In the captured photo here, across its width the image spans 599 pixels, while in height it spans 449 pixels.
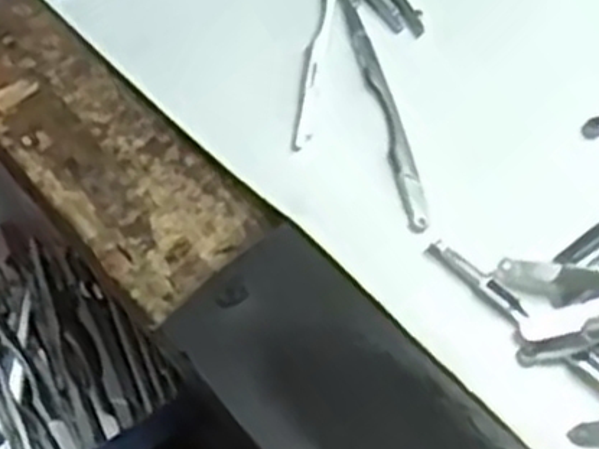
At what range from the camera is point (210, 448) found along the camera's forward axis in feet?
1.415

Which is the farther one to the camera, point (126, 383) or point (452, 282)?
point (126, 383)

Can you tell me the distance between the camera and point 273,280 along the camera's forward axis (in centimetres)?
33.2

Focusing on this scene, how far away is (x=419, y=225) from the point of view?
0.345 metres

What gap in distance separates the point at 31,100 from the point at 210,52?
0.065 meters

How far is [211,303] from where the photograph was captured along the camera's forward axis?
331 millimetres

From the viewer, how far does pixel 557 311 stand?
32.7 centimetres

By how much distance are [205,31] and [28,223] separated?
8.83 inches

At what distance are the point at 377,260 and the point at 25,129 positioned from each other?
0.440 feet

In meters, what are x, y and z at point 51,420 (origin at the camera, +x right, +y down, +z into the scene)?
(-0.108, 0.086, 0.480)

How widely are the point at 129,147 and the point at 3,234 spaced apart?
0.745 feet

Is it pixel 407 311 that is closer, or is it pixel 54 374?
pixel 407 311

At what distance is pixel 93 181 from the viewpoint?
36.8 centimetres

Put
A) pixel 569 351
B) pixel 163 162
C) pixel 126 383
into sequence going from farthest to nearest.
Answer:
pixel 126 383
pixel 163 162
pixel 569 351

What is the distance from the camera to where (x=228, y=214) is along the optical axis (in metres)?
0.358

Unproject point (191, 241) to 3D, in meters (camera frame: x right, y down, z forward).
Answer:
(-0.035, 0.006, 0.353)

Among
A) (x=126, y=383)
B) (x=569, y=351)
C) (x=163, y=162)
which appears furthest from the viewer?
(x=126, y=383)

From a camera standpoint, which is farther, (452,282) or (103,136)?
(103,136)

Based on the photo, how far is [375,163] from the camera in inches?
14.13

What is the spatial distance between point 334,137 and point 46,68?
109 mm

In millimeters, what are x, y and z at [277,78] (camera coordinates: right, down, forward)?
(-7, -51, 375)

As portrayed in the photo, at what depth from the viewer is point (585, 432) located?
1.000 ft
